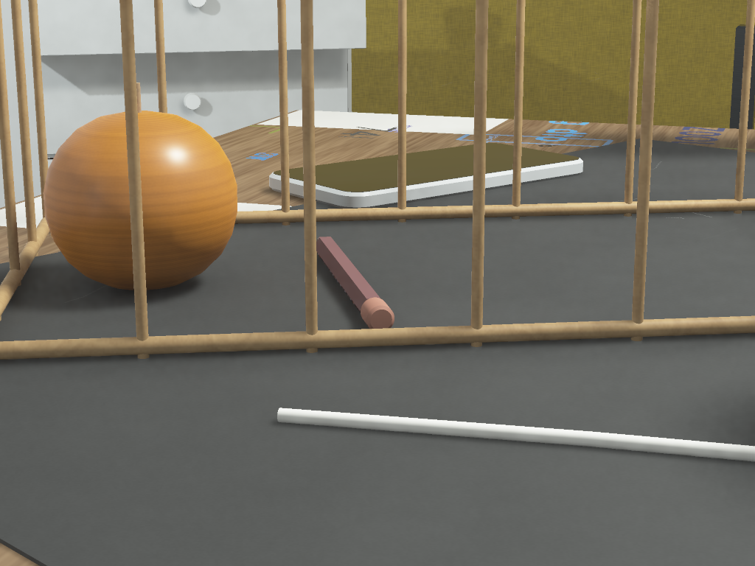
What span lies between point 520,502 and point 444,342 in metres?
0.115

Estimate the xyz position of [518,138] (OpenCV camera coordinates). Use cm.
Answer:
(6.1, -6.2, 58.3)

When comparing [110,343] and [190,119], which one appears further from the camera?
[190,119]

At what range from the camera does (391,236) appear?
56.0 cm

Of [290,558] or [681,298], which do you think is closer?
[290,558]

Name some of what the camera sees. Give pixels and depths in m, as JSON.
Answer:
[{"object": "pencil", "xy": [355, 285], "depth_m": 0.452}]

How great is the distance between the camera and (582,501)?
0.301 metres

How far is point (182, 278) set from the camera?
468mm

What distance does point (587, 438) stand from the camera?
1.087 feet

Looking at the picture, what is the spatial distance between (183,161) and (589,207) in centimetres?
21.2

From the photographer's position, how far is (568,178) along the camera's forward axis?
687 millimetres

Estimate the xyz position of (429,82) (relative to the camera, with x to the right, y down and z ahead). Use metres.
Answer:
(0.130, -0.504, 3.391)

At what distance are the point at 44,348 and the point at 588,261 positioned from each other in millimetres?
217

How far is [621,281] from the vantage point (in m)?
0.488

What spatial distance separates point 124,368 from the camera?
39.3 cm

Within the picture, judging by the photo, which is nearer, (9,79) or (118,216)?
(118,216)

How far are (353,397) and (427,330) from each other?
0.049 meters

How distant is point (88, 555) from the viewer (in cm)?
27.6
